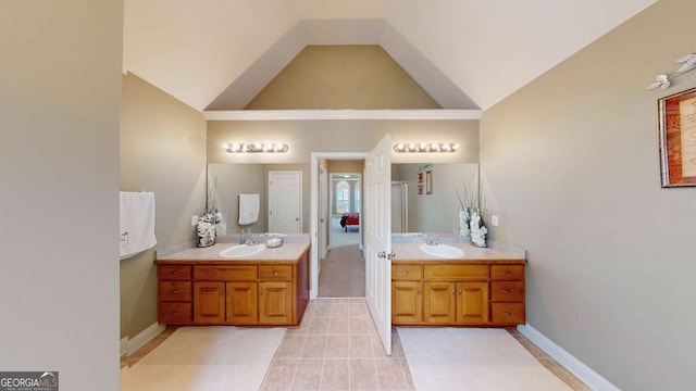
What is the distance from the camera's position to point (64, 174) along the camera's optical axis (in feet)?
2.05

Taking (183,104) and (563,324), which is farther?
(183,104)

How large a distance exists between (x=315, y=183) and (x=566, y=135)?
2768 mm

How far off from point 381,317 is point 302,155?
7.51ft

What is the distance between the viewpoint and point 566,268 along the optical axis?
208 cm

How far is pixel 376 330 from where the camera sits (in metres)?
2.56

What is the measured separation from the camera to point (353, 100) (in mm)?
3506

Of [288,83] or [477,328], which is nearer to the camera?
[477,328]

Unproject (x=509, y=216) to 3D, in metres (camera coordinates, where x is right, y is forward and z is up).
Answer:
(1.89, 2.73, -0.25)

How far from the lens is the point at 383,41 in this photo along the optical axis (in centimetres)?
328

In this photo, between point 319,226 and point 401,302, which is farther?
point 319,226

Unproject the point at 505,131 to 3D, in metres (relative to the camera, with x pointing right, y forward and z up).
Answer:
(1.88, 2.79, 0.76)

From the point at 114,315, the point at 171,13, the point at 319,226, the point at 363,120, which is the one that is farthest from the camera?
the point at 319,226

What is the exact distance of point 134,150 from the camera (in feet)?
7.32

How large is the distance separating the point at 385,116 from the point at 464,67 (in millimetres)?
1078

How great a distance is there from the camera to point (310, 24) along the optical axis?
2975 millimetres

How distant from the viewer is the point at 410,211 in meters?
3.41

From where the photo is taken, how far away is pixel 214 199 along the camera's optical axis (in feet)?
10.8

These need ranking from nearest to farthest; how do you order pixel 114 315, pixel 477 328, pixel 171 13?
pixel 114 315 → pixel 171 13 → pixel 477 328

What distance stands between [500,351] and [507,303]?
49 cm

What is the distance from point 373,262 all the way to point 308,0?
3.11m

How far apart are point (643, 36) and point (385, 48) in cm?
254

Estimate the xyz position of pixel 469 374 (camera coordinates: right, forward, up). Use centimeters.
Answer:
(103, 199, -153)
